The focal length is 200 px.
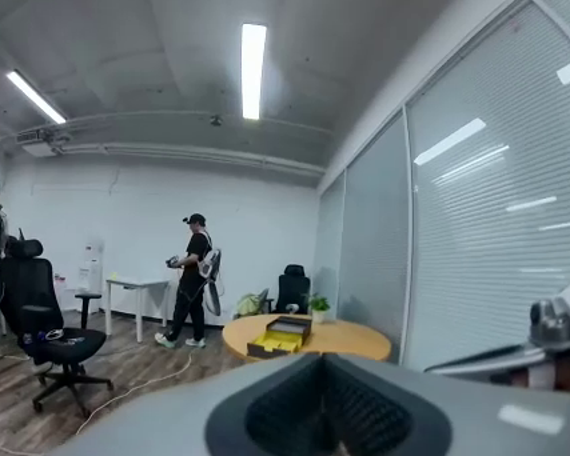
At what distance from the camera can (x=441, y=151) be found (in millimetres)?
904

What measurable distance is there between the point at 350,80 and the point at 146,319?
4.802 m

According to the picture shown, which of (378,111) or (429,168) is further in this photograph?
(378,111)

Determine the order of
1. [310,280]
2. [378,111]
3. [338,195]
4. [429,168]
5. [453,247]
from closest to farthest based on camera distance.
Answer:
[453,247] < [429,168] < [378,111] < [338,195] < [310,280]

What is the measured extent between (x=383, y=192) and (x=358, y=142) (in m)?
0.916

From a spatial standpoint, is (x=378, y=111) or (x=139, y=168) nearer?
(x=378, y=111)

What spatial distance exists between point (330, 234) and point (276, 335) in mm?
1823

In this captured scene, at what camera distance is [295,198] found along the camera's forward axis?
11.935 feet

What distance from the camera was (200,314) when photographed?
2408 millimetres

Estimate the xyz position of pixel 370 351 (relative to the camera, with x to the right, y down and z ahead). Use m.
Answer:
(0.414, 0.614, 0.827)

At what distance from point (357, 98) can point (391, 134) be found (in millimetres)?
1217

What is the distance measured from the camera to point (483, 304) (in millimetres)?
539

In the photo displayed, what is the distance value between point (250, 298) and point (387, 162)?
239.4 centimetres

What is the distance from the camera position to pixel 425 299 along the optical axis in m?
0.869

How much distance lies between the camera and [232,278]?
3.248 m

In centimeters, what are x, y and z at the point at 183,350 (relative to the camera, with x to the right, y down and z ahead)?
(-128.9, 144.8, 211.2)

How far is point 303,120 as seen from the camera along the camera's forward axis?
3354 millimetres

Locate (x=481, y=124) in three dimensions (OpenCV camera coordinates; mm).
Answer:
(891, -528, 641)

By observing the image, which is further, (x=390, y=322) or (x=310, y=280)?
(x=310, y=280)

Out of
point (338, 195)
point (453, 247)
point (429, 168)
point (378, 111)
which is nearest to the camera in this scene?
point (453, 247)

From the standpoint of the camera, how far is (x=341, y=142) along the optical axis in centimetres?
266.1

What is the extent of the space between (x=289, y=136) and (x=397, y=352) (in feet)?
11.673

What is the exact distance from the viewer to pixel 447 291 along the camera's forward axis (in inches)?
29.12
